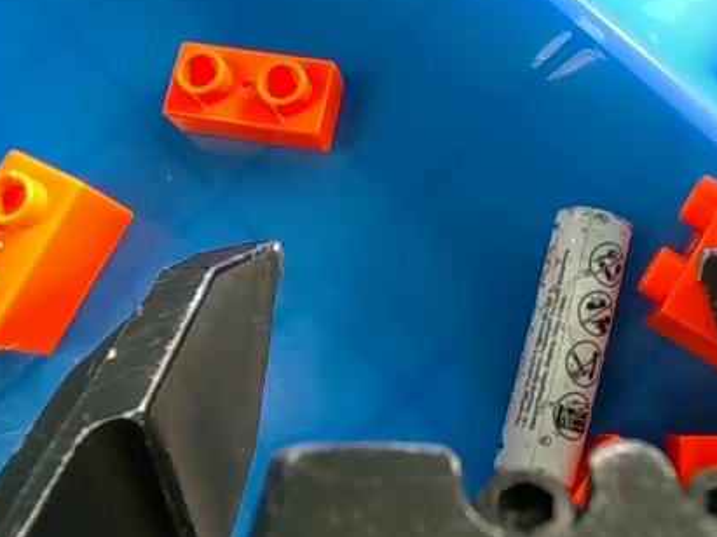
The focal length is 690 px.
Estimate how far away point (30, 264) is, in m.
0.118
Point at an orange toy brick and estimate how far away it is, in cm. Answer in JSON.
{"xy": [20, 265], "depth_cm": 11.8}
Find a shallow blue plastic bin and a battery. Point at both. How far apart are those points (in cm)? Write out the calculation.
Shallow blue plastic bin: pixel (508, 100), depth ~ 14.2 cm
Battery: pixel (585, 260), depth ~ 12.7 cm
Difference in the image plane ~ 3.5 cm
Depth difference = 14.2 - 12.7 = 1.5 cm
Total distance = sqrt(difference in the image plane**2 + depth difference**2) = sqrt(3.5**2 + 1.5**2) = 3.8 cm
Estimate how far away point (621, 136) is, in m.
0.137
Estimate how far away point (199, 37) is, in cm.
15.0
